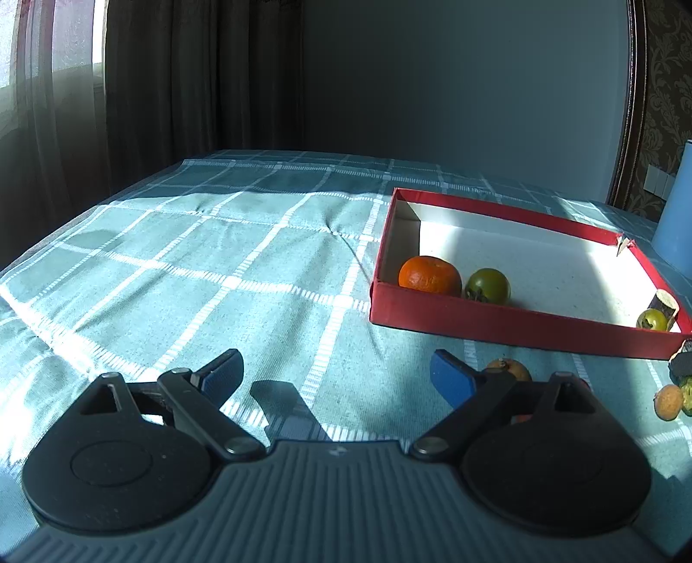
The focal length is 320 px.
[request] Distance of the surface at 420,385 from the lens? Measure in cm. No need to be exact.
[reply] 17 centimetres.
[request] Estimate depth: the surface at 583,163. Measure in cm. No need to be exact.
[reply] 84 centimetres.
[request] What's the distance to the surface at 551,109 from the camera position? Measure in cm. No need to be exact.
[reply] 81 centimetres.
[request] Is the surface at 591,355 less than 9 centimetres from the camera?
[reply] No.
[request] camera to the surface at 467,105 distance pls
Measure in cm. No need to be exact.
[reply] 96 centimetres.
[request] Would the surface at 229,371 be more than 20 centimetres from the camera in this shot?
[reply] No.
